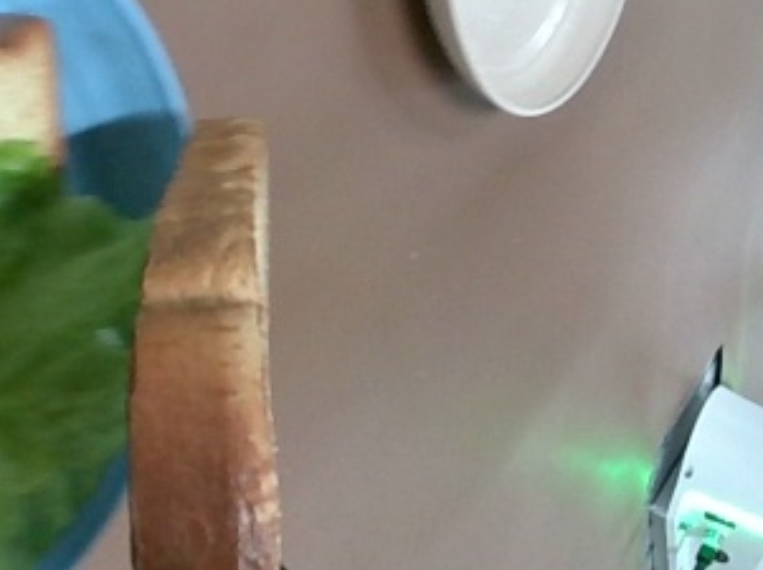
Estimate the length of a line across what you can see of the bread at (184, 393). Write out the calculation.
Real size ≈ 1.7 cm
Edges: (130, 396), (267, 390)
Apparent size = √((267 - 130)² + (396 - 390)²) = 137 px
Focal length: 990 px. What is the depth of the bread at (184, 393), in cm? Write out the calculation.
Depth = focal length · real size / apparent size = 990 · 1.7 / 137 = 12.3 cm
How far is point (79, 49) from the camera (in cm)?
26.1
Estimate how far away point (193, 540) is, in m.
0.121
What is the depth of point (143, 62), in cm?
27.1
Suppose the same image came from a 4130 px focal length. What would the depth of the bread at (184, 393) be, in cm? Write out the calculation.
Depth = focal length · real size / apparent size = 4130 · 1.7 / 137 = 51.2 cm
